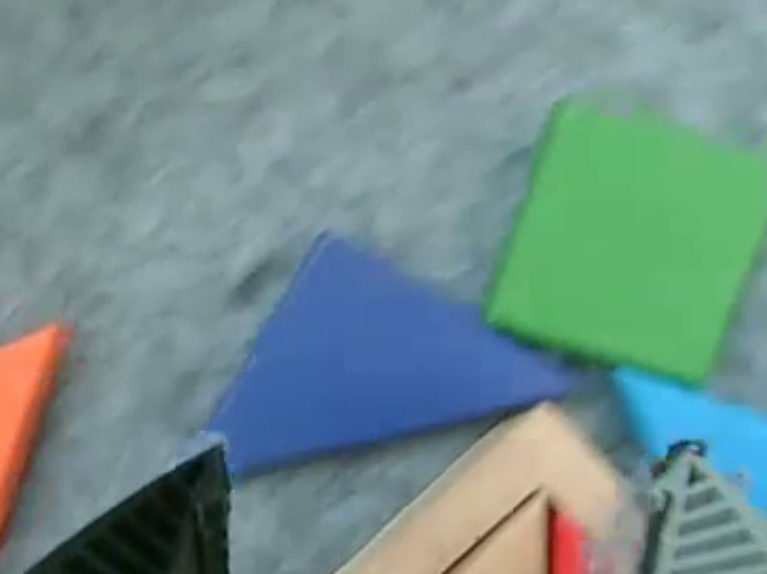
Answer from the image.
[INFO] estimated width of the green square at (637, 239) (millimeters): 34
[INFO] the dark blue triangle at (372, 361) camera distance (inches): 6
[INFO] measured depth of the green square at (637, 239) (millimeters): 141
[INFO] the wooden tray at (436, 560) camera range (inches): 6
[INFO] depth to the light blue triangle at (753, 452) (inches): 6
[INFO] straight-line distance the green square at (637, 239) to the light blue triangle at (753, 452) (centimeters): 4
